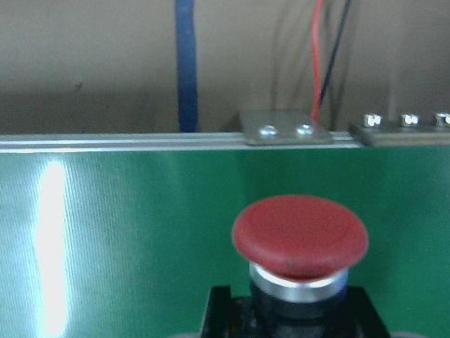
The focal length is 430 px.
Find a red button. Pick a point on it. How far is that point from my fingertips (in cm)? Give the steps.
Where the fingertips would meet: pixel (286, 313), depth ≈ 16.0 cm
Red button: pixel (300, 236), depth ≈ 12.8 cm
Ahead = object depth - fingertip depth = 12.8 - 16.0 = -3.2 cm
Right of the fingertips ≈ 0.2 cm
Down from the fingertips ≈ -3.4 cm
Total distance = sqrt(ahead^2 + right^2 + down^2) = sqrt((-3.2)^2 + 0.2^2 + (-3.4)^2) = 4.7 cm
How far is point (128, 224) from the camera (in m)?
0.173
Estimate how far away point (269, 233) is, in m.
0.130
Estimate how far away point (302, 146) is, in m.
0.168
